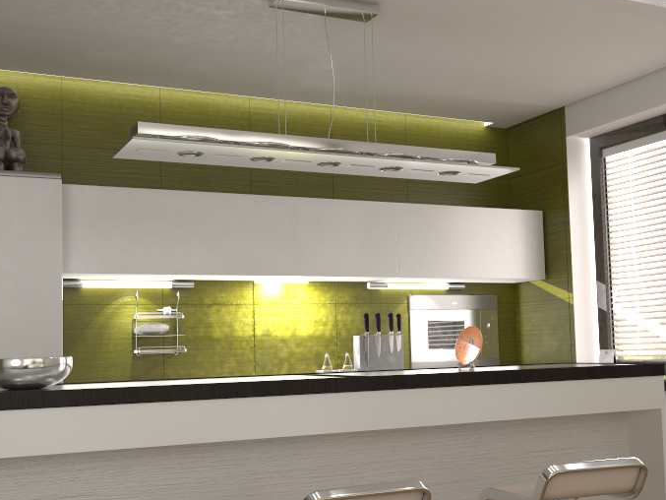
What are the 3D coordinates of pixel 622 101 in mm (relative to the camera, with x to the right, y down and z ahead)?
(1624, -829, 4940)

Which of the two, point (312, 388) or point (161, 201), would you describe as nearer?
point (312, 388)

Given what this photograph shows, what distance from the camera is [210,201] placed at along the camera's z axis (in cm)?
453

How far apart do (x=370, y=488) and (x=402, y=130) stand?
11.2ft

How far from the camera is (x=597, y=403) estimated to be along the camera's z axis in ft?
11.9

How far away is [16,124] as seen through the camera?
4476 millimetres

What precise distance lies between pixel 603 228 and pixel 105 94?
117 inches

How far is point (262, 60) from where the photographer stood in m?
4.36

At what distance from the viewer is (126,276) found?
4.41 meters

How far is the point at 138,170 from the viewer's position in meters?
4.73

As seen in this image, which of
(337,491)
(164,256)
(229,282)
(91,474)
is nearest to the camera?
(337,491)

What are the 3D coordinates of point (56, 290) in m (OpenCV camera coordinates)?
(-1.27, 0.19, 4.02)

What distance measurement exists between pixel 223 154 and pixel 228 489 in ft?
4.09

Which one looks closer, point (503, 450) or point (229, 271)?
point (503, 450)

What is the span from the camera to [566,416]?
149 inches

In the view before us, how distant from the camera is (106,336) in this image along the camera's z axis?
4550 millimetres

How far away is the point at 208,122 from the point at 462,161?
1718 mm

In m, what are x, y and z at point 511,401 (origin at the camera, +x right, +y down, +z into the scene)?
(0.70, 0.60, 3.42)

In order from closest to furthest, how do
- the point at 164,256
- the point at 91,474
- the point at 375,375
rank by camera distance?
the point at 91,474
the point at 375,375
the point at 164,256

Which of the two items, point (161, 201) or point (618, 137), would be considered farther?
point (618, 137)

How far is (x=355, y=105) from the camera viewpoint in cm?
521

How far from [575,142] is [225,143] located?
278 centimetres

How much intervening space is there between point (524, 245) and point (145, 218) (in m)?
2.37
